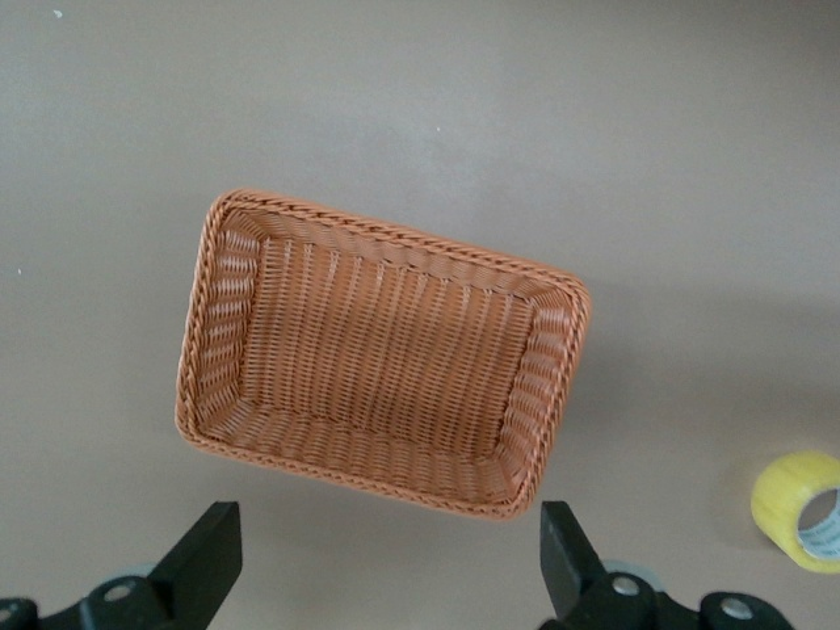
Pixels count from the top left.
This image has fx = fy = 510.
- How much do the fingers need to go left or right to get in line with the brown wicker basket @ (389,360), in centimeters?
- 2.5 centimeters left
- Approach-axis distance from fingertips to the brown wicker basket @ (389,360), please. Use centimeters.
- 34.8 centimeters
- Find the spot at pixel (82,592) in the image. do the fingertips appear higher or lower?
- higher
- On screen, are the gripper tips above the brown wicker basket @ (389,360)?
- no
